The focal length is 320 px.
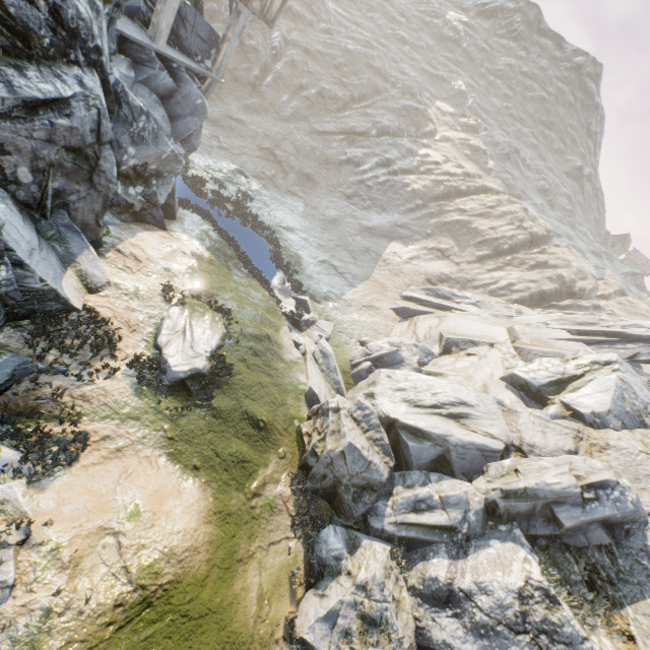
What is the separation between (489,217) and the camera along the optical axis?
125ft

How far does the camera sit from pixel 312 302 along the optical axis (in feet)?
68.3

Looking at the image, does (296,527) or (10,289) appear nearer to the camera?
(10,289)

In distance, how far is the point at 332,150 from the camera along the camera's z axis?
3406 centimetres

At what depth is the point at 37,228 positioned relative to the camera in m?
8.01

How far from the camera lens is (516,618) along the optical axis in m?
8.31

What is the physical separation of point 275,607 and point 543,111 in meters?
104

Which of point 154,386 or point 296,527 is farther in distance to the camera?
point 296,527

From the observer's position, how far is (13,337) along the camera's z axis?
7.20 metres

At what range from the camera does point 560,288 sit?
33.7m

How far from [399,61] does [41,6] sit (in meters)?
59.6

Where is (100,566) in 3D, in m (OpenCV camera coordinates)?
(-4.09, 4.39, 5.91)

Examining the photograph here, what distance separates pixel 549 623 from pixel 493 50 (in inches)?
4138

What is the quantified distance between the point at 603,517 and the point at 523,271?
2946cm

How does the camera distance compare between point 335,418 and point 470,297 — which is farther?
point 470,297

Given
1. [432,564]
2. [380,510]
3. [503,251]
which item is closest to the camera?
[432,564]

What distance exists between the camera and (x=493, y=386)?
16594 millimetres

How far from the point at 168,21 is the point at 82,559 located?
17.1 meters

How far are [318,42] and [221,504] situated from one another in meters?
51.8

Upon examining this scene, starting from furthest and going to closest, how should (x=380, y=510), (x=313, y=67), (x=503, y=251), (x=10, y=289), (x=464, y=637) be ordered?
(x=313, y=67) → (x=503, y=251) → (x=380, y=510) → (x=464, y=637) → (x=10, y=289)

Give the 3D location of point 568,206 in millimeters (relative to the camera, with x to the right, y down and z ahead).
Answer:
(44953, -21867, 60062)

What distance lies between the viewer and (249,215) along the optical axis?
2270 centimetres

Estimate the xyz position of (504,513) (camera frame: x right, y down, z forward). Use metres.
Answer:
(5.79, 6.08, 10.49)
